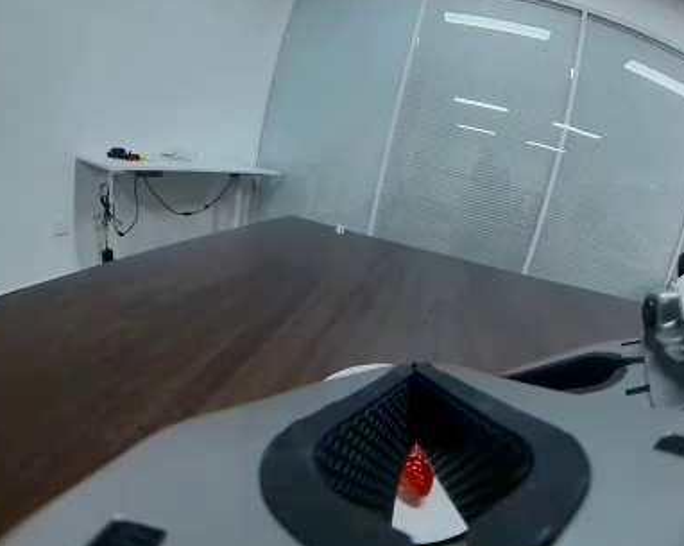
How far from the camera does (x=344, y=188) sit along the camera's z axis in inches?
69.84

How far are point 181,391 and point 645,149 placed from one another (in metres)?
2.141

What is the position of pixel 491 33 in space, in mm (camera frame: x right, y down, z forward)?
(826, -1430, 1049)

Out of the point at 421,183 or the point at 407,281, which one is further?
the point at 421,183

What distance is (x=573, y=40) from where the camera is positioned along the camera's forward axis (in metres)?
0.833

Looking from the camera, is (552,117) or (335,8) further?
(335,8)

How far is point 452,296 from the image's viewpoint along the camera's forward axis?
0.462 m

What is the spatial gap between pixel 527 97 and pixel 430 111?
59.9 centimetres

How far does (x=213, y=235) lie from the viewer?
21.45 inches

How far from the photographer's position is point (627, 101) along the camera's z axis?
80.7 centimetres

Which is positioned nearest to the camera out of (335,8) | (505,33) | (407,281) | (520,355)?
(520,355)

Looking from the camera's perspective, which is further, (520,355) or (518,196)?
(518,196)

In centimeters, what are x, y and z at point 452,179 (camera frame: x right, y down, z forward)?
(64.7, -55.3, 145.1)

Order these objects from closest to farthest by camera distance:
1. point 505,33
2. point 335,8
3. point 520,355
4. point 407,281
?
1. point 520,355
2. point 407,281
3. point 505,33
4. point 335,8

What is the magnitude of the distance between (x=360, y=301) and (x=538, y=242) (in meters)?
1.477

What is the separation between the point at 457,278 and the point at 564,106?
4.787ft

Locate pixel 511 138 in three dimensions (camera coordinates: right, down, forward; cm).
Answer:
(95.4, -76.5, 122.0)

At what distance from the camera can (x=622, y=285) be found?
1.156 metres

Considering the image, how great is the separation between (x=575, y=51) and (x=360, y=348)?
1.959m

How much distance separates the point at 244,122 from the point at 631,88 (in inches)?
105.64

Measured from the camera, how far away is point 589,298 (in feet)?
1.644

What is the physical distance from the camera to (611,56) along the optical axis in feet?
2.471

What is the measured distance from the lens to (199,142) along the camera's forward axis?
66.95 inches
